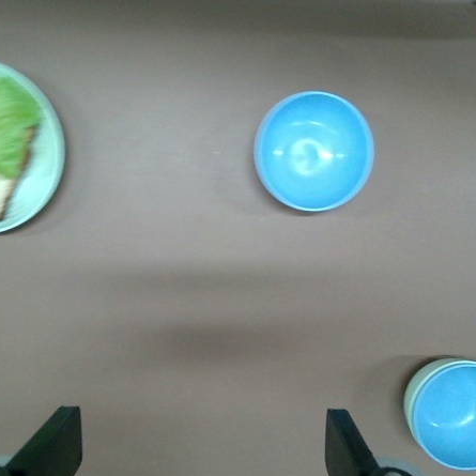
(1) Not the length, the width: how wide is the blue bowl at (315, 138)?
Solution: 13.8 centimeters.
(2) From the camera, how far is the blue bowl at (315, 138)?
Solution: 51.1 centimeters.
